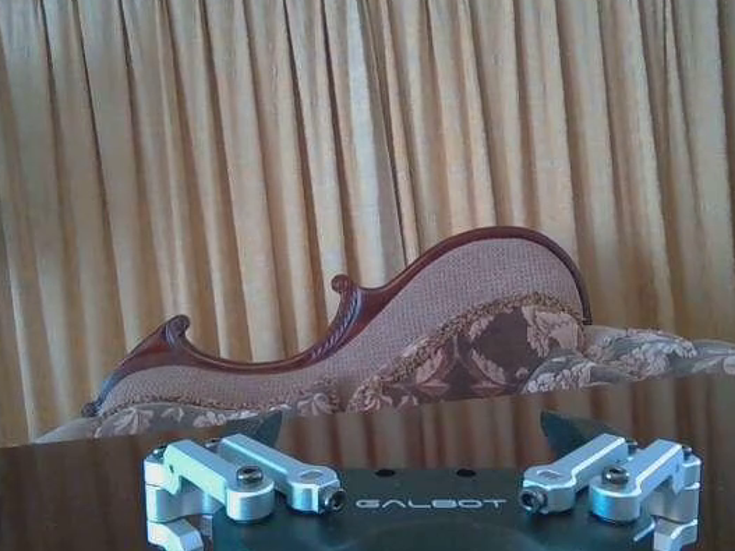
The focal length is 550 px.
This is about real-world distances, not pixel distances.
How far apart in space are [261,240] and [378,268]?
510 mm

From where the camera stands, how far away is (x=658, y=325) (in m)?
2.254

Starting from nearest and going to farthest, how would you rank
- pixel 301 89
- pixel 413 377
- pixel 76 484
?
pixel 76 484 → pixel 413 377 → pixel 301 89

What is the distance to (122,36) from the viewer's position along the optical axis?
2.361 meters

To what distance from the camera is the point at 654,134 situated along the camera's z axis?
2.313 meters

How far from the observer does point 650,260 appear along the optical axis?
7.530 ft

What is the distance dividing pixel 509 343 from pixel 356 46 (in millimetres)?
1470

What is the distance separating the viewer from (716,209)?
2323 mm

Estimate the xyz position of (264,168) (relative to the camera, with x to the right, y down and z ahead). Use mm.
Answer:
(-433, -453, 2338)

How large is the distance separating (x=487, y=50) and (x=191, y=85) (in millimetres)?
1269

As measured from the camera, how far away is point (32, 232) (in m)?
2.369

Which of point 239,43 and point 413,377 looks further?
point 239,43

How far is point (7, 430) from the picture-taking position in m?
2.348

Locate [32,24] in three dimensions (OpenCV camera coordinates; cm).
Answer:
(-140.5, -105.5, 236.5)

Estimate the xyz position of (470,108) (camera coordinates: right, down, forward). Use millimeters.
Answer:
(443, -716, 2347)

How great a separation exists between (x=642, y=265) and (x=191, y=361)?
1.868m

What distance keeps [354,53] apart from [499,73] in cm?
62.7

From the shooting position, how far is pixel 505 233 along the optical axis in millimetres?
1760

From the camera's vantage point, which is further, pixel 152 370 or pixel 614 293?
pixel 614 293

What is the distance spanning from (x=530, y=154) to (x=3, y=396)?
98.36 inches

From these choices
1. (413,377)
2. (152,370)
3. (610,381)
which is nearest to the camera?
(610,381)

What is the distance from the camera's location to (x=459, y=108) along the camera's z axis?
2.364 meters
